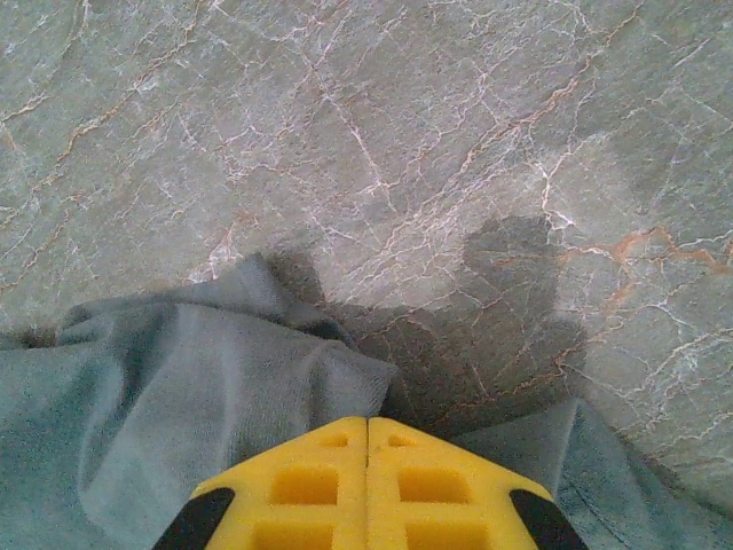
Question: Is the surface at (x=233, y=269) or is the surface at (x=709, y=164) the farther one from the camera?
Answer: The surface at (x=233, y=269) is the more distant one.

